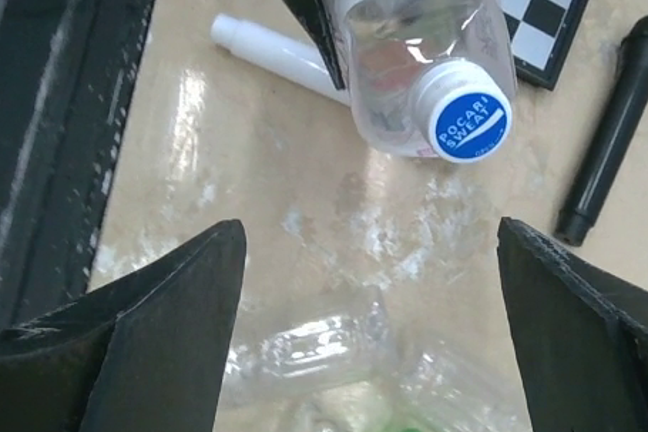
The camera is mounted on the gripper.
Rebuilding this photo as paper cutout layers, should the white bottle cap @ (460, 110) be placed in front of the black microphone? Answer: yes
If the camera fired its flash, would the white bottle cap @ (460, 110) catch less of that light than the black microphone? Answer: no
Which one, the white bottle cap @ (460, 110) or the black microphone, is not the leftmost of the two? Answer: the black microphone
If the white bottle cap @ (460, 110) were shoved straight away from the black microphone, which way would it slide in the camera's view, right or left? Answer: left
